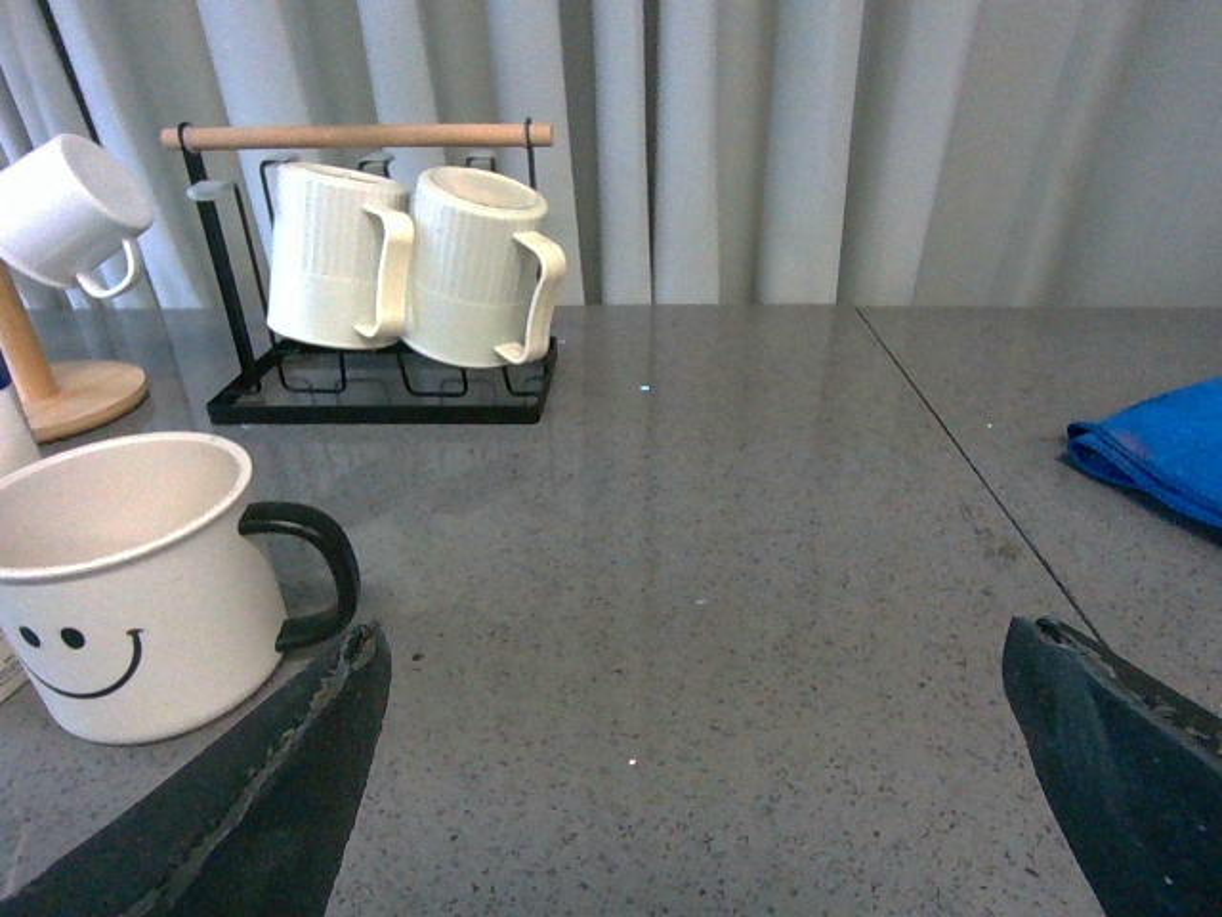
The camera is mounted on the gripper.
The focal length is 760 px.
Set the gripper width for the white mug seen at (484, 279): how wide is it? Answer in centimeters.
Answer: Best guess: 8.7cm.
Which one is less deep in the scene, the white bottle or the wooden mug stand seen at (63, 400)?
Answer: Looks like the white bottle.
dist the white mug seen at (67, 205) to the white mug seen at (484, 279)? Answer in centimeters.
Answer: Just about 25.5cm.
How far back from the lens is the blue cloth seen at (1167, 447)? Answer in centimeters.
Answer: Somewhere near 41.4cm.
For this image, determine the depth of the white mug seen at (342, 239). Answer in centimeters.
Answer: It's roughly 43.0cm from the lens.
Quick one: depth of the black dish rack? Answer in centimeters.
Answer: Close to 55.7cm.
